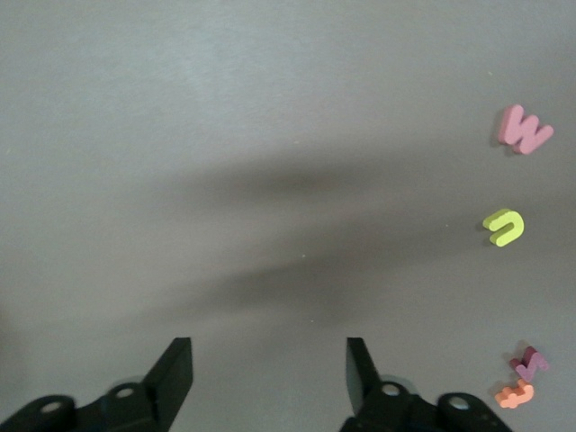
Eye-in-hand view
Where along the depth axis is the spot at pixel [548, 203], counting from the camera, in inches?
Around 10.1 inches.

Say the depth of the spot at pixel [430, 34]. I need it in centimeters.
21.8 centimeters from the camera.

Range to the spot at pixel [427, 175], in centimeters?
Approximately 24.2 centimeters.

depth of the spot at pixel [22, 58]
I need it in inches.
7.9 inches.

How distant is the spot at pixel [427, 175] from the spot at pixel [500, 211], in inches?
My estimate is 2.5 inches.

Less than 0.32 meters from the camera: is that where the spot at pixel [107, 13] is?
Yes.

